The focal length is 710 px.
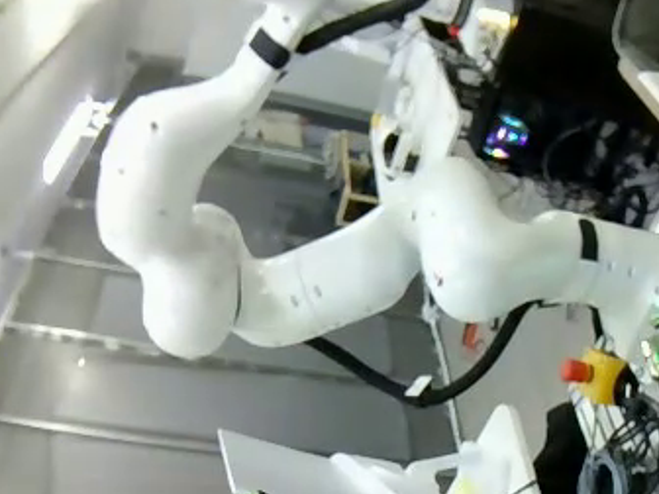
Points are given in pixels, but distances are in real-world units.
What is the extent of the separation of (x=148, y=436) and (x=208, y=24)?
11.719 ft

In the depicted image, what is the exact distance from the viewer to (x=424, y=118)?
216.7 cm

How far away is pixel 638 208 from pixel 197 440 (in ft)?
8.400

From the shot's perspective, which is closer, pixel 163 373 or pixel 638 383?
pixel 638 383

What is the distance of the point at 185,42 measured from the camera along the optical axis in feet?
19.416

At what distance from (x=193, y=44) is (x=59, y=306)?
283.8 centimetres

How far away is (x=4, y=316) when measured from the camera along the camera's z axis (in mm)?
3711

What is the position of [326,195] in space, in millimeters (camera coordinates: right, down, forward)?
(-28, -405, 5582)

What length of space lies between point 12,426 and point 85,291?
1.029 meters

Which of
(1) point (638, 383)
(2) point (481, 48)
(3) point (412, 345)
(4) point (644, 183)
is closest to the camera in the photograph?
(1) point (638, 383)

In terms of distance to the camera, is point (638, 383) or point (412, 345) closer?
point (638, 383)

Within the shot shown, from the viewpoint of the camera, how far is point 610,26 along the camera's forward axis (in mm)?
1896

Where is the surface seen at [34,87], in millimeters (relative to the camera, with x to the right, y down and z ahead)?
(-1812, -992, 4069)

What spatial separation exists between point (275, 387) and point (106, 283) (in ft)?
3.997

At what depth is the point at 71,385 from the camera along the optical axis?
3709 millimetres

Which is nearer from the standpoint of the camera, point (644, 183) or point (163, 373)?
point (644, 183)

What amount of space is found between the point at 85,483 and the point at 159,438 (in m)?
0.498

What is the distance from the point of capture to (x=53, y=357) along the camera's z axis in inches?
148.54

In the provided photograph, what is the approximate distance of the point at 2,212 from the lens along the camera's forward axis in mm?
3780

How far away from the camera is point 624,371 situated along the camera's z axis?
988 mm

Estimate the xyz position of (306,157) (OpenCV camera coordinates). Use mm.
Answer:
(-191, -718, 5758)

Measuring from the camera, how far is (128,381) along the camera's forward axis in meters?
3.869

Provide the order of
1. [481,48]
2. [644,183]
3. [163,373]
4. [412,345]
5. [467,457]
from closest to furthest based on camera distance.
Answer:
[467,457]
[481,48]
[644,183]
[163,373]
[412,345]
